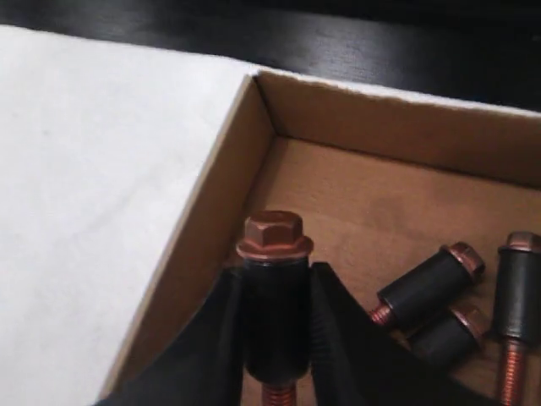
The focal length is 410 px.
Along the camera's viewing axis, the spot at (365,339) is 8.0cm out.
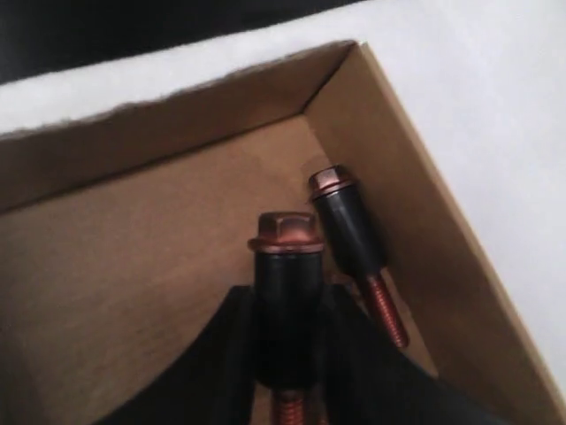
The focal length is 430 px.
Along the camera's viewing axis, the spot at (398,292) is 17.5cm out.
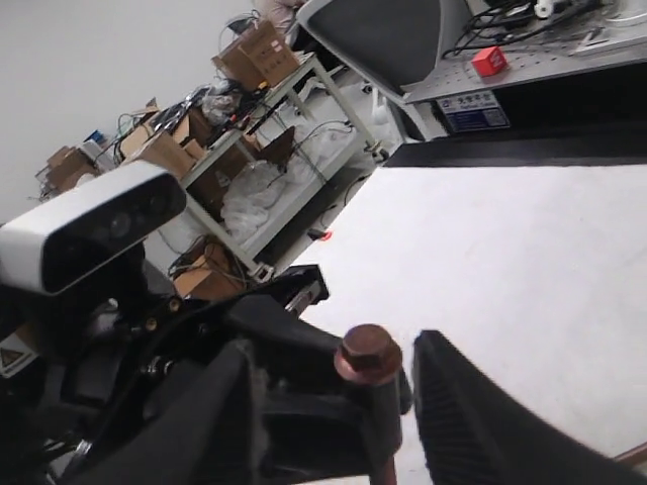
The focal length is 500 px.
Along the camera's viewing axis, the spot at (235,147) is 325.8cm out.
